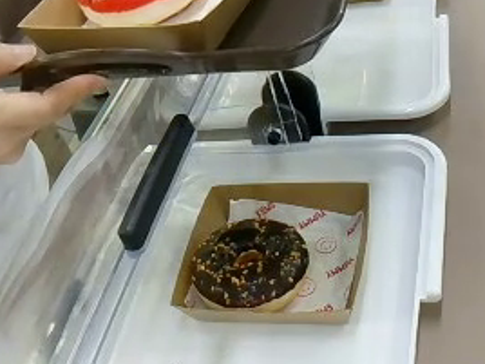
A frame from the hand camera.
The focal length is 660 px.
(1) How wide is the chocolate donut at pixel [250, 267], for grasping purposes, in cm? A rough figure will do. Write numbers in words.
Solution: nine centimetres
(2) How far does the camera sit from the chocolate donut at pixel [250, 267], in cm? A rough figure will do. Write numbers in words.
Solution: fifty-one centimetres
